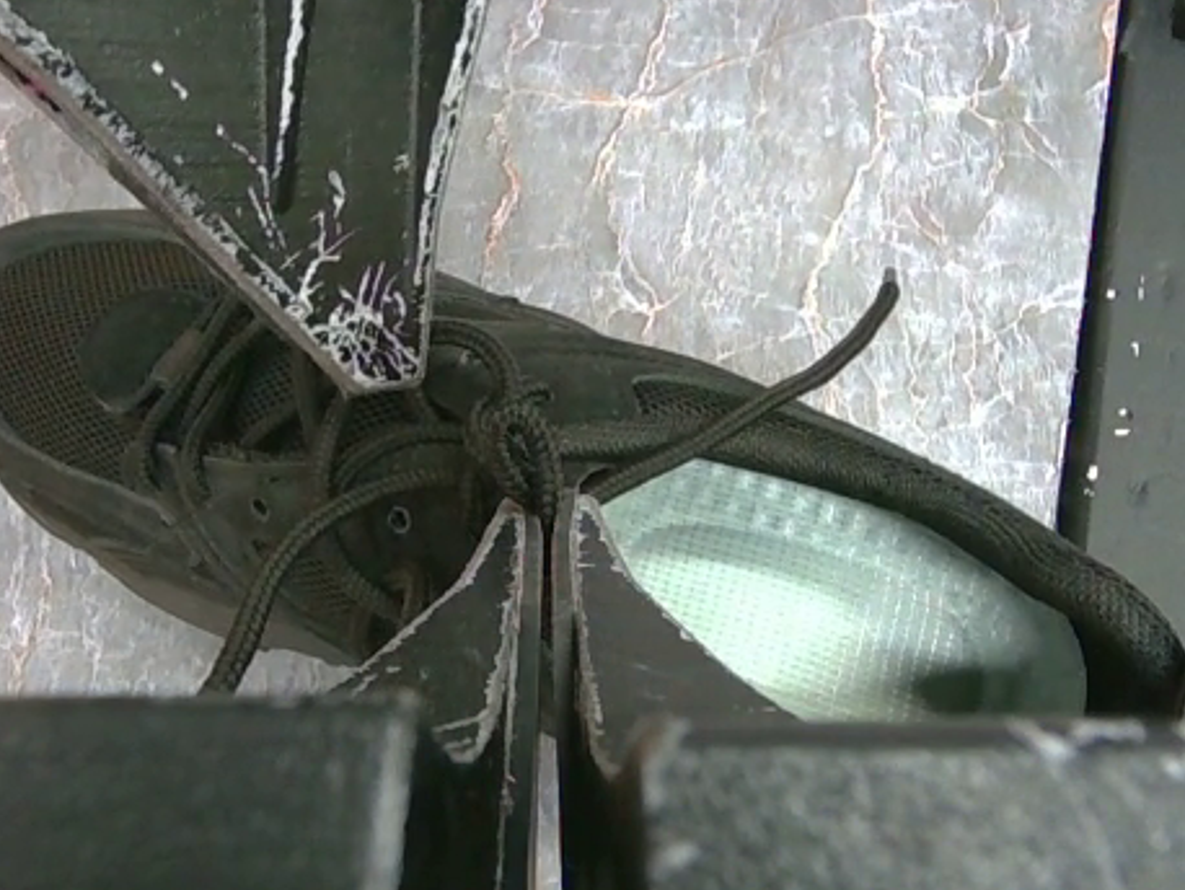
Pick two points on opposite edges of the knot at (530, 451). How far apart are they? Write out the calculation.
Real span ~ 1.1 cm
Edge pixels: (493, 475), (554, 436)
Span in pixels = sqrt((554 - 493)**2 + (475 - 436)**2) = 72 px
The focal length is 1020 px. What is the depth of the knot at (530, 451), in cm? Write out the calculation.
Distance from the camera = focal length * real span / span in pixels = 1020 * 1.1 / 72 = 15.6 cm
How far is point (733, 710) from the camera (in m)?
0.08
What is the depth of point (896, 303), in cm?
28.3
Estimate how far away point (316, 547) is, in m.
0.17
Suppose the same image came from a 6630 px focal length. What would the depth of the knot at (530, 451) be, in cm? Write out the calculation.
Distance from the camera = focal length * real span / span in pixels = 6630 * 1.1 / 72 = 101.3 cm
